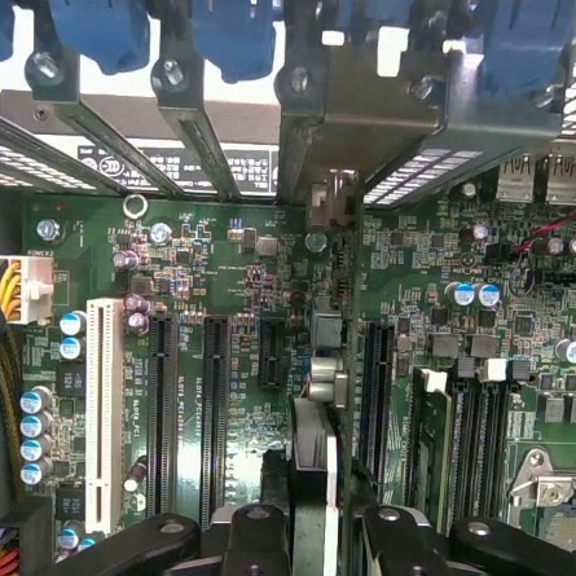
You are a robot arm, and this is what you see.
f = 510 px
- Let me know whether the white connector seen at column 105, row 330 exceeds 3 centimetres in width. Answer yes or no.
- No.
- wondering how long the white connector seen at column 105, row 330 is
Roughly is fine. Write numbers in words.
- Nine centimetres.
